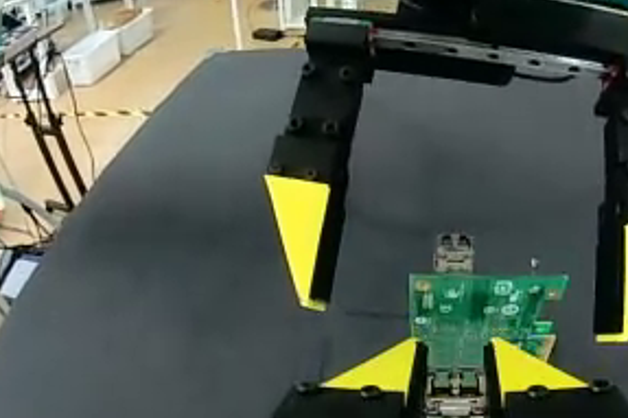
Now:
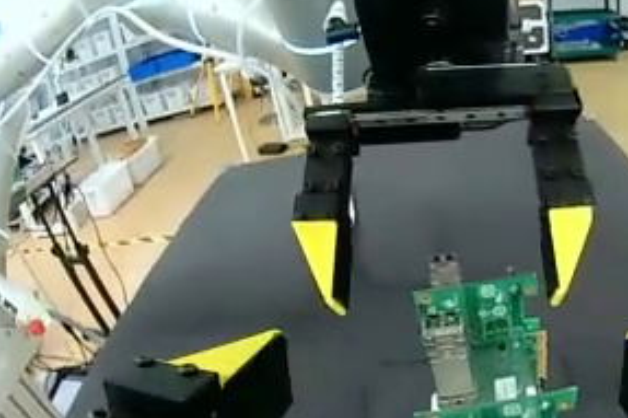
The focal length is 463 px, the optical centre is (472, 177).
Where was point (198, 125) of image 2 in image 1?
[196, 2]
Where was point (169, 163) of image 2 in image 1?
[160, 37]
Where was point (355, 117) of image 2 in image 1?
[377, 32]
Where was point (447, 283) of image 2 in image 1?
[454, 270]
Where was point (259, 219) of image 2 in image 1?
[238, 120]
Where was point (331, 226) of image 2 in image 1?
[321, 191]
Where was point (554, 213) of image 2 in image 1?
out of view
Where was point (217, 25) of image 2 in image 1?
out of view
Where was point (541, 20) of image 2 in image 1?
out of view
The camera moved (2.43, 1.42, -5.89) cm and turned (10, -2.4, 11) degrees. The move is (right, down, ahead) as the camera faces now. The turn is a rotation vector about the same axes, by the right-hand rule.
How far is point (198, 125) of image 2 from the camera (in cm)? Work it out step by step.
Match in image 1: (196, 2)
Lens distortion: too large to triangulate
Depth by eye ≈ 363.5 cm
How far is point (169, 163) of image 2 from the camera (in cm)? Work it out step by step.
Match in image 1: (160, 37)
Lens distortion: too large to triangulate
Depth by eye ≈ 295.8 cm
